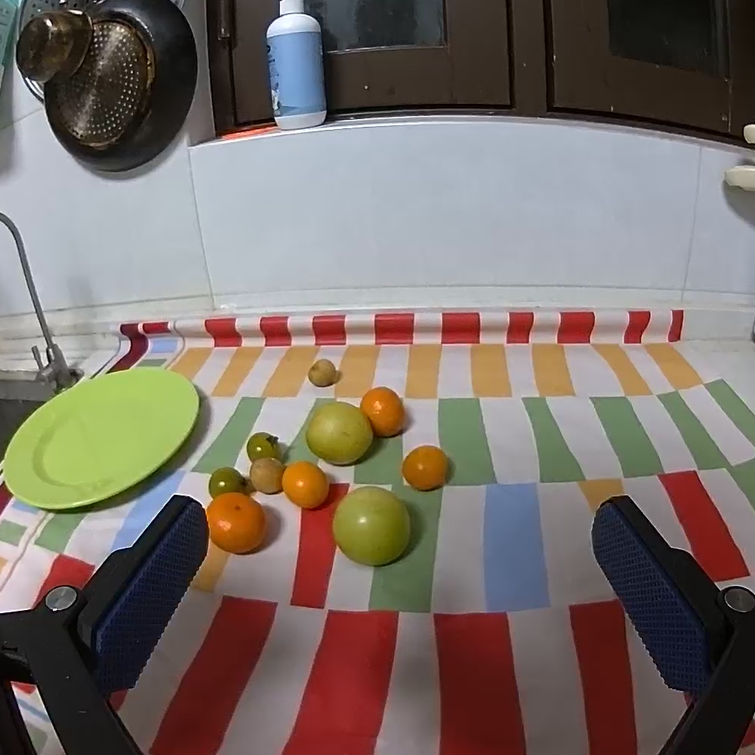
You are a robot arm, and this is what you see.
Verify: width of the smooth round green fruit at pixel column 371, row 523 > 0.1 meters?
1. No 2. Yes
1. No
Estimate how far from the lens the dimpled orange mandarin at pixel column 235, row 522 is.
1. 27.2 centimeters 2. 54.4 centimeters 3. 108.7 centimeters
1. 27.2 centimeters
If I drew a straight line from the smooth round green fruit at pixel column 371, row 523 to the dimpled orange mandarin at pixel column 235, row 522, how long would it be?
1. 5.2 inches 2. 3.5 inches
2. 3.5 inches
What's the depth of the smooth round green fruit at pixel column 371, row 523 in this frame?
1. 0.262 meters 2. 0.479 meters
1. 0.262 meters
